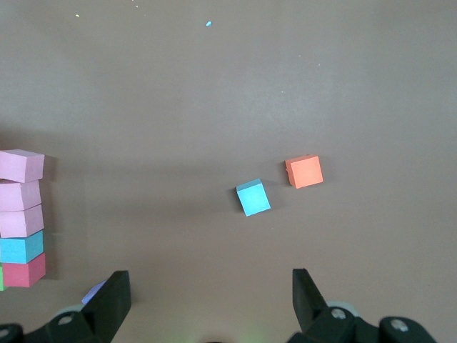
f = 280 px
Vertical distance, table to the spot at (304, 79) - 0 cm
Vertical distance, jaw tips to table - 50 cm
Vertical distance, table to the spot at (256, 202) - 6 cm
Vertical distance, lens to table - 65 cm
